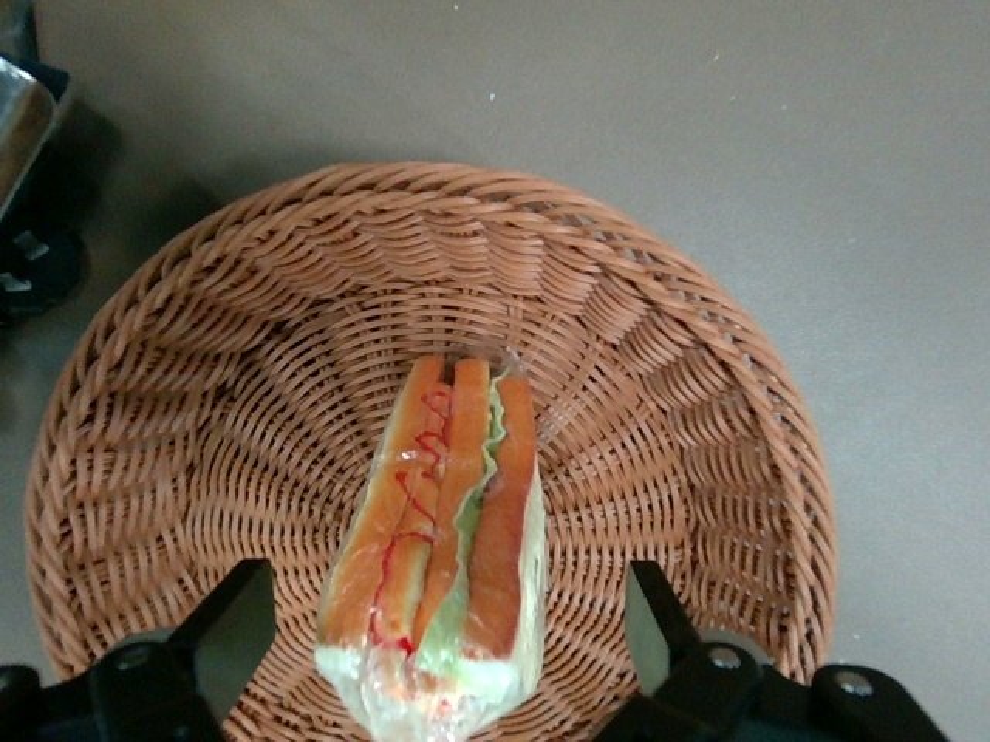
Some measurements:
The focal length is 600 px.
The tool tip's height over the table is 10.2 centimetres.
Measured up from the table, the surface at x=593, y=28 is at 0.0 centimetres.
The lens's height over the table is 25.4 centimetres.
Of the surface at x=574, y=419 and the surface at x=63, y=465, the surface at x=63, y=465 is higher.
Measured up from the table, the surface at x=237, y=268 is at 4.6 centimetres.
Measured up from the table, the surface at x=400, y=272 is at 2.1 centimetres.
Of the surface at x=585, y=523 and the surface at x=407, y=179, the surface at x=407, y=179 is higher.
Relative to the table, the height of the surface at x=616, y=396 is 1.6 centimetres.
